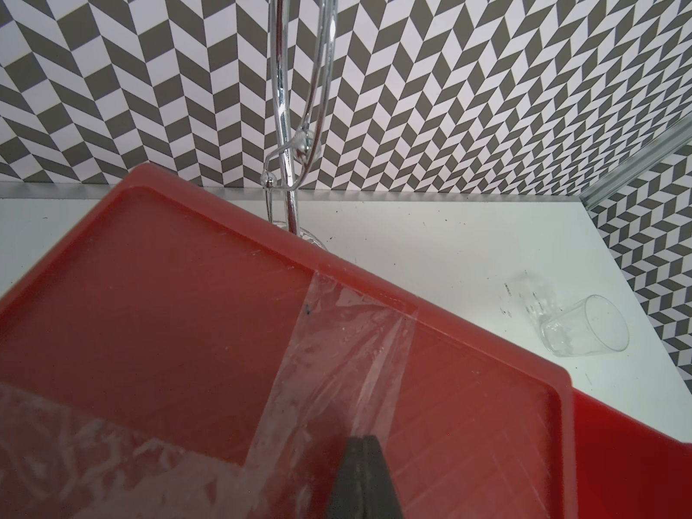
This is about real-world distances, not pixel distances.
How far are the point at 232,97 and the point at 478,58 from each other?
29.3 cm

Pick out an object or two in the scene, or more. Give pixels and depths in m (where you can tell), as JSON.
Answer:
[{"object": "wire stand", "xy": [281, 90]}, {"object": "red drawer cabinet", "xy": [176, 314], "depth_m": 0.104}]

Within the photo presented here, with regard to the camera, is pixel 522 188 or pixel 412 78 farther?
pixel 522 188

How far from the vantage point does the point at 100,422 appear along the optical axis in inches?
3.29

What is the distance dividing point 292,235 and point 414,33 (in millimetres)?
300

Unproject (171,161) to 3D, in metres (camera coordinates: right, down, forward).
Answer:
(-0.226, -0.119, 0.366)

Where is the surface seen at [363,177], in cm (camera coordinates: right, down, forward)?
(2.7, -12.4, 47.7)

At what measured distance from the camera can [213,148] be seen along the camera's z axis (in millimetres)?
367

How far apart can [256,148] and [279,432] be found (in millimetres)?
360

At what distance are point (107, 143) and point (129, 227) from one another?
31.2 cm

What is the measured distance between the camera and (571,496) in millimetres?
110

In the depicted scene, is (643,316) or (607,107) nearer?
(607,107)

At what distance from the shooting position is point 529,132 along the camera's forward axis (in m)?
0.493

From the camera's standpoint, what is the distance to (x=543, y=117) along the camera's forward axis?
0.472m

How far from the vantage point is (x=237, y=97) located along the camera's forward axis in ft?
1.057

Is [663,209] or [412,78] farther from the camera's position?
[663,209]

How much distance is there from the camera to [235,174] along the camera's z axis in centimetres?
40.6

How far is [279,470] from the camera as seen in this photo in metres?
0.091
